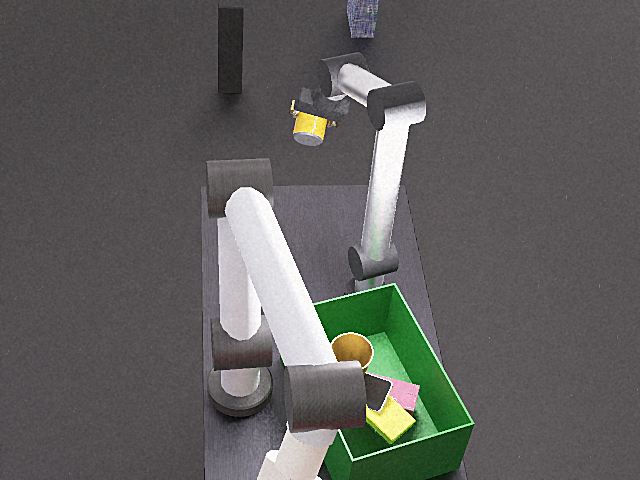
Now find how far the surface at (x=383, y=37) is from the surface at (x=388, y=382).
2.50 meters
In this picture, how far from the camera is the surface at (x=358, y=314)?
2.20 meters
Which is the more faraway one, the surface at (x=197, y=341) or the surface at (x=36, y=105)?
The surface at (x=36, y=105)
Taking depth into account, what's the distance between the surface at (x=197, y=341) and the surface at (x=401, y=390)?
1.13 meters
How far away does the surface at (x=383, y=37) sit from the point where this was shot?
4.24 meters
